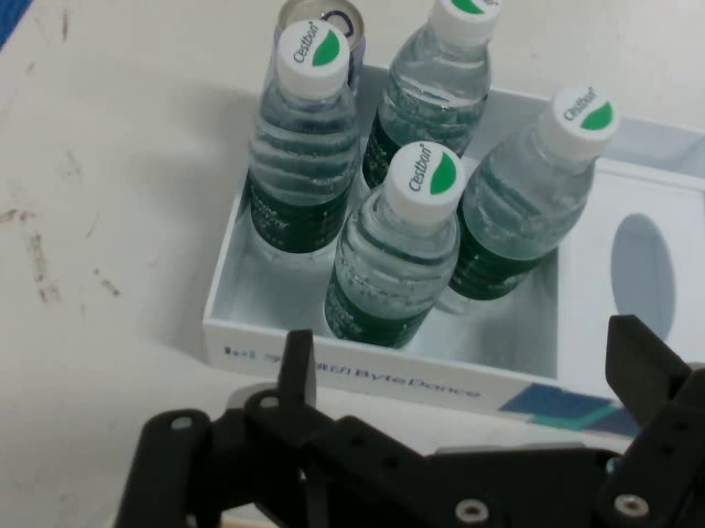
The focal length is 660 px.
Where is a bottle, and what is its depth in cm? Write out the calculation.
Pixel: (400, 239)
Opposite edges: (342, 230), (456, 257)
Apparent span = sqrt((456 - 342)**2 + (257 - 230)**2) = 117 px
Real span ~ 5.5 cm
Distance = focal length * real span / apparent span = 660 * 5.5 / 117 = 31.0 cm
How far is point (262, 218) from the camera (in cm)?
38.9
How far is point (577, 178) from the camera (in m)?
0.32
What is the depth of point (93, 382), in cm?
40.0
